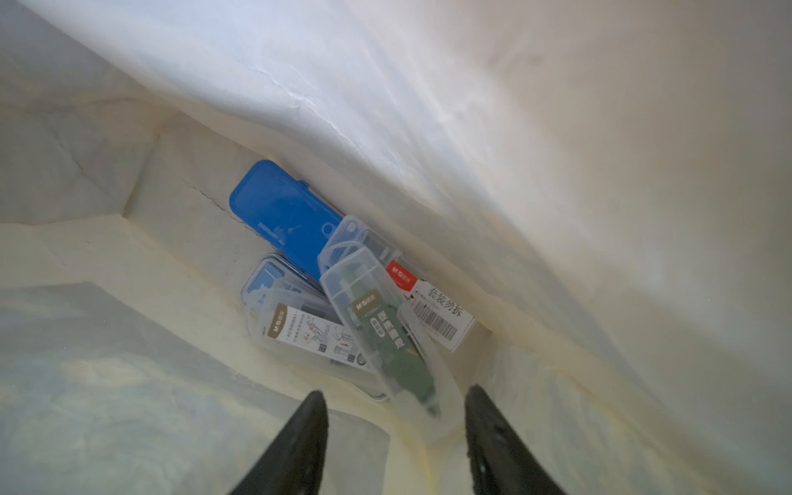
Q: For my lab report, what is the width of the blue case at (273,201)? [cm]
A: 4.8 cm
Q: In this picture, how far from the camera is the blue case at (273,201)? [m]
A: 0.219 m
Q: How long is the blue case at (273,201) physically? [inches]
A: 3.2 in
